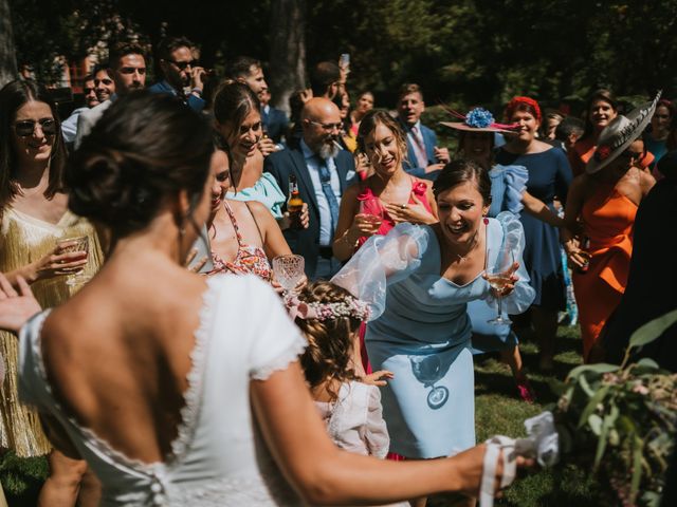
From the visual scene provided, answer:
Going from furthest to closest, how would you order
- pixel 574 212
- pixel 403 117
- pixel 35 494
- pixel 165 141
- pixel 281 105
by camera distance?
pixel 281 105
pixel 403 117
pixel 574 212
pixel 35 494
pixel 165 141

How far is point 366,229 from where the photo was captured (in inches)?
196

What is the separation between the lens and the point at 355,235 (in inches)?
201

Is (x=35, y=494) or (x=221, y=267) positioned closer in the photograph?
(x=221, y=267)

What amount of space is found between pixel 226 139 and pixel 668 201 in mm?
2431

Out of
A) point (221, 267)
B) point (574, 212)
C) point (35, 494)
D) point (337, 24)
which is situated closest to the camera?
point (221, 267)

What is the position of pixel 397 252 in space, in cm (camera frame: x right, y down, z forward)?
(29, 0, 409)

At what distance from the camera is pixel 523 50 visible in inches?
1090

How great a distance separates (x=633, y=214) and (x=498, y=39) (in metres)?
26.4

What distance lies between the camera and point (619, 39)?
21406mm

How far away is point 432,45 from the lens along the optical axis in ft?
108

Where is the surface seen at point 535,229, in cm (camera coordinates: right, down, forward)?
(168, -20, 695)

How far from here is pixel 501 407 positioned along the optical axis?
6.16 meters

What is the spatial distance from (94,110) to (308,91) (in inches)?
135

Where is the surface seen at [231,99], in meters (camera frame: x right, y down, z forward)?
(-0.63, -0.90, 4.76)

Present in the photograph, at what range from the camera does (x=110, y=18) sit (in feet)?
90.4

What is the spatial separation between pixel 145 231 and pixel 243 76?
5.68 metres

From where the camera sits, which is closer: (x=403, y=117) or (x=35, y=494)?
(x=35, y=494)

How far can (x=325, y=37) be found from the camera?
3022cm

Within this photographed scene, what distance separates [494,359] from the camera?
7.41 meters

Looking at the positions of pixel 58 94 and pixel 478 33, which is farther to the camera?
pixel 478 33

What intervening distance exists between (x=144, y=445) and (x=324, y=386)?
185 cm

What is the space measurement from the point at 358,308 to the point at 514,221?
1.35 metres
